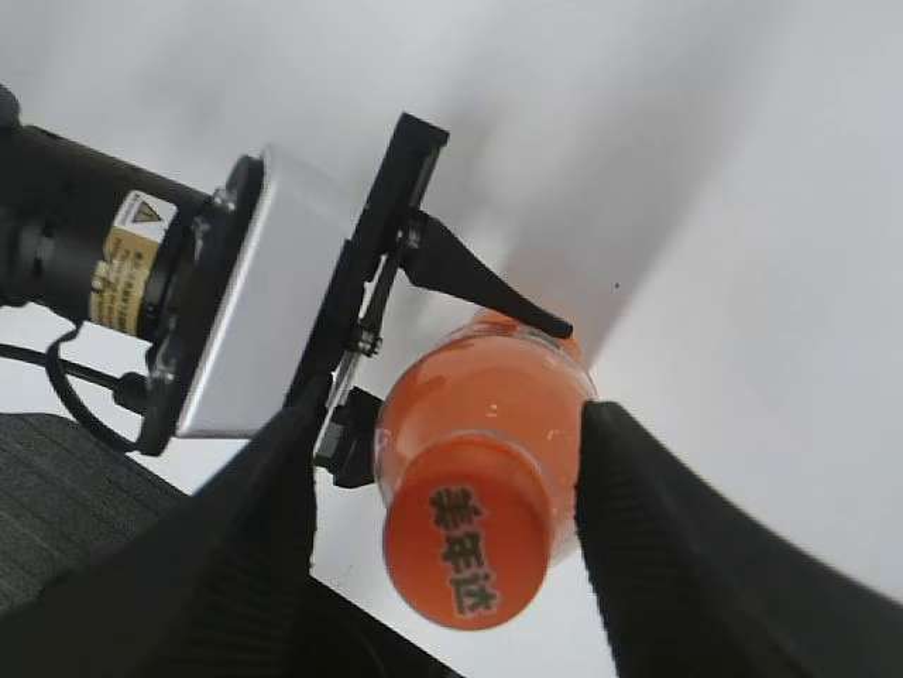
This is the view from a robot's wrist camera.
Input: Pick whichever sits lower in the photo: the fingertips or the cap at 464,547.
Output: The cap at 464,547
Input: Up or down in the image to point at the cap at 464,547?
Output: Down
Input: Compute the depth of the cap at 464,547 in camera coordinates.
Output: 12.0 cm
